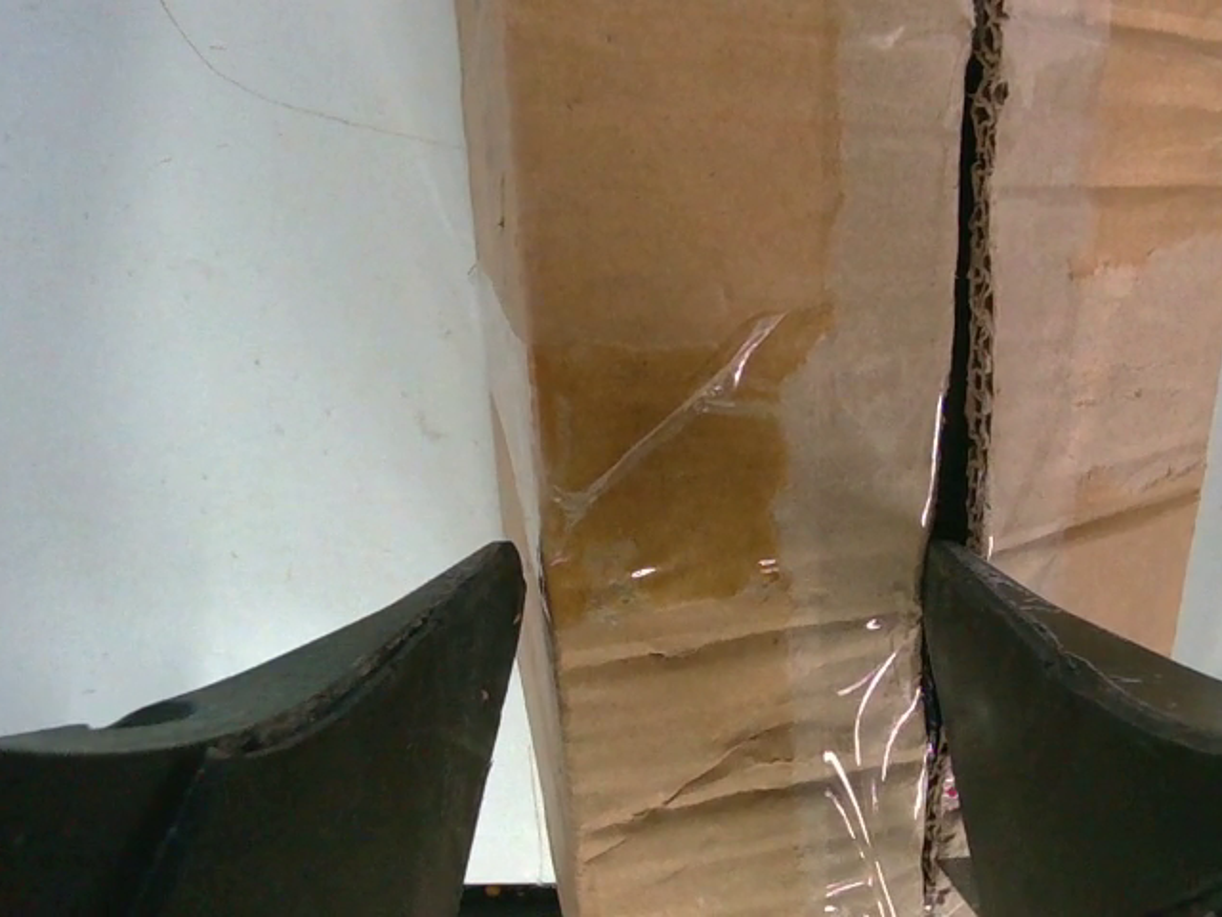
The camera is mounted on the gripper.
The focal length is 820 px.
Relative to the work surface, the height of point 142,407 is 0 mm.
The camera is 320 mm above the work surface.
